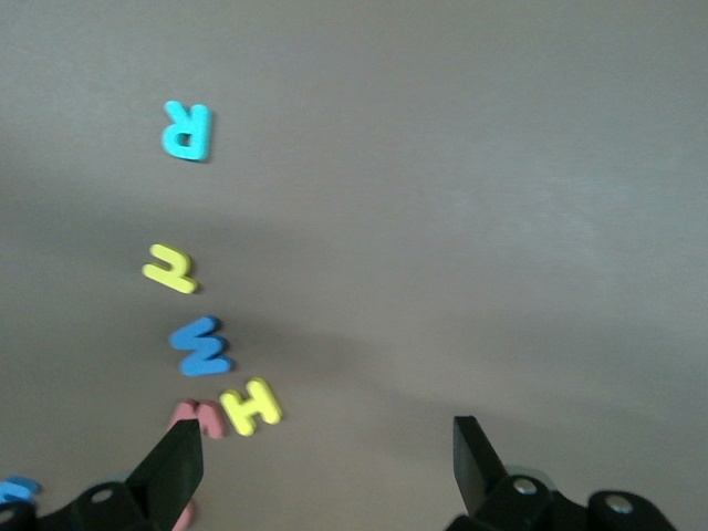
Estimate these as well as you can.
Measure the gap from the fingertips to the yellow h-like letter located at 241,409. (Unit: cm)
14.5

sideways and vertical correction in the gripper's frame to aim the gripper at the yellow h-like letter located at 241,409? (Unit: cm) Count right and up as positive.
(-6.5, -5.1)

